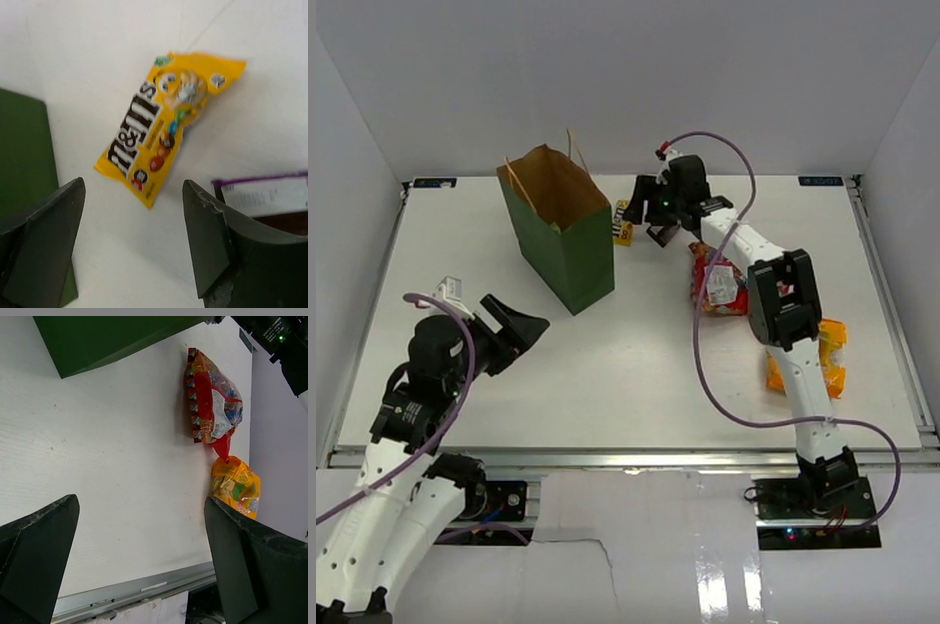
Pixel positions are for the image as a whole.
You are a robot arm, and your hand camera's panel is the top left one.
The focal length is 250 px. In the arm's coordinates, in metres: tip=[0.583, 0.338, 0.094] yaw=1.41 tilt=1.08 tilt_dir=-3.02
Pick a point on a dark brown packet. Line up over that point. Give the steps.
Dark brown packet: pixel (298, 202)
Going straight down, the gripper lands at: (172, 187)
Gap right in the picture ≈ 0.086 m
Gap up in the picture ≈ -0.009 m
Picture right, in the arm's axes = (cos(yaw), sin(yaw)) = (cos(1.41), sin(1.41)) = (0.160, 0.987)
Picture up, in the arm's axes = (-sin(yaw), cos(yaw)) = (-0.987, 0.160)
Move = gap right · picture right + gap up · picture up = 0.086 · (0.160, 0.987) + (-0.009) · (-0.987, 0.160) = (0.023, 0.083) m
New position = tip + move = (0.583, 0.338) + (0.023, 0.083) = (0.606, 0.421) m
Length of the move = √(0.023² + 0.083²) = 0.086 m
Lined up to begin with (within 0.02 m)? 0.086 ≥ 0.02, so no
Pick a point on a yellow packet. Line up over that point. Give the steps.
Yellow packet: pixel (163, 125)
Going straight down, the gripper lands at: (172, 187)
Gap right in the picture ≈ 0.006 m (measured in the arm's xy plane; from this camera angle, the point appears left of the landing spot)
Gap up in the picture ≈ 0.043 m
Picture right, in the arm's axes = (cos(yaw), sin(yaw)) = (cos(1.41), sin(1.41)) = (0.160, 0.987)
Picture up, in the arm's axes = (-sin(yaw), cos(yaw)) = (-0.987, 0.160)
Move = gap right · picture right + gap up · picture up = 0.006 · (0.160, 0.987) + 0.043 · (-0.987, 0.160) = (-0.041, 0.013) m
New position = tip + move = (0.583, 0.338) + (-0.041, 0.013) = (0.542, 0.351) m
Length of the move = √((-0.041)² + 0.013²) = 0.043 m
Lined up to begin with (within 0.02 m)? 0.043 ≥ 0.02, so no
